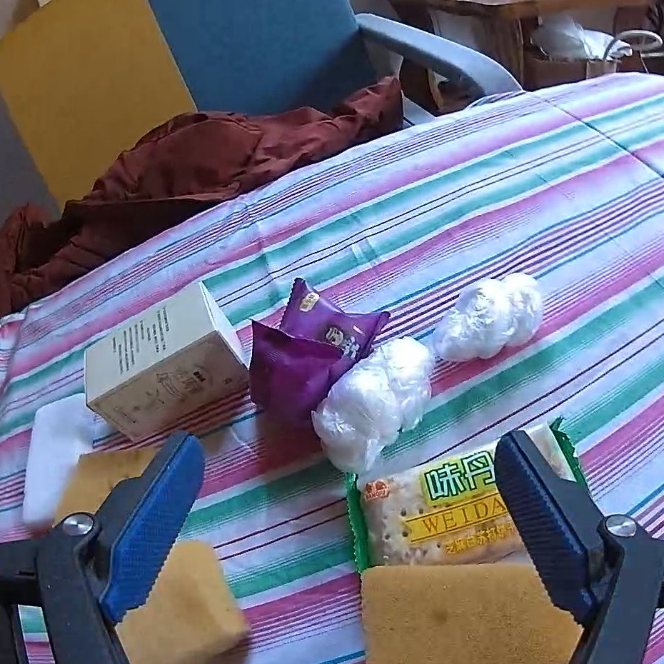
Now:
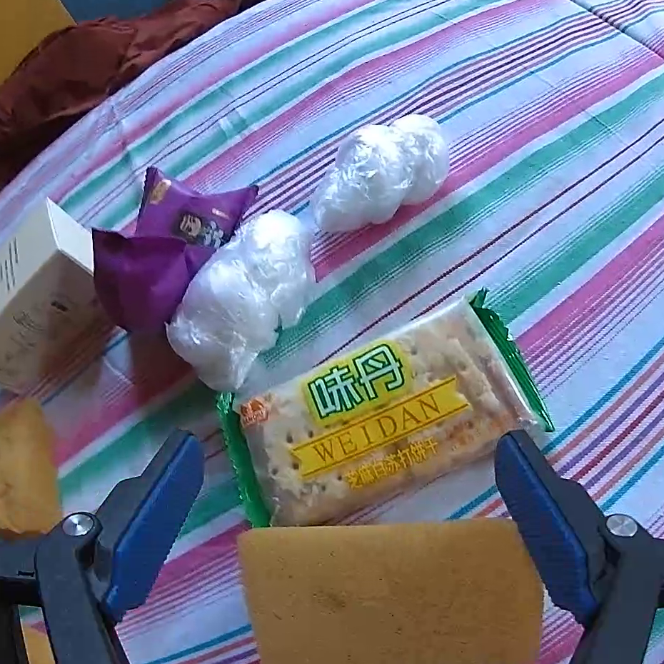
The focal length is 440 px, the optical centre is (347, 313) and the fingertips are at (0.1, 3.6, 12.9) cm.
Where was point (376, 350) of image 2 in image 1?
[479, 454]
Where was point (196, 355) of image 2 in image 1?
[336, 440]
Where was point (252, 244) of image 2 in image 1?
[392, 362]
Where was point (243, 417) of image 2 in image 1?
[367, 493]
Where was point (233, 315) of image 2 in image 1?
[374, 414]
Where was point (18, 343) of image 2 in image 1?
[151, 397]
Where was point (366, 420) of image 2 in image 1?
[465, 505]
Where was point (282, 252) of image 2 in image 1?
[416, 372]
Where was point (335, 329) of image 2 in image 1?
[443, 436]
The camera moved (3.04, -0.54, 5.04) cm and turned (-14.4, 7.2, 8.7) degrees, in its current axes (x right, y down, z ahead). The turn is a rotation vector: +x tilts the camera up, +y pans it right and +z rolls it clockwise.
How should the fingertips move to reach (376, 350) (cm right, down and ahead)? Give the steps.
In image 1: (479, 454)
Lens distortion: too large to triangulate
Depth by eye ≈ 14.7 cm
Right of the camera = (x − centre x) × depth / focal length = (376 − 347) × 14.7 / 440 = 1.0 cm
Down from the camera = (y − centre y) × depth / focal length = (350 − 313) × 14.7 / 440 = 1.2 cm
Offset = (right, down, depth) − fingertips = (1.0, 1.2, 14.7) − (0.1, 3.6, 12.9) = (0.9, -2.4, 1.8) cm
Between the fingers? no
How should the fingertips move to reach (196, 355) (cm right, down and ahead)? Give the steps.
In image 1: (336, 440)
Lens distortion: too large to triangulate
Depth by eye ≈ 15.4 cm
Right of the camera ≈ -5.5 cm
Down from the camera ≈ 1.5 cm
Offset = (right, down, depth) − fingertips = (-5.5, 1.5, 15.4) − (0.1, 3.6, 12.9) = (-5.6, -2.1, 2.5) cm
Between the fingers? no
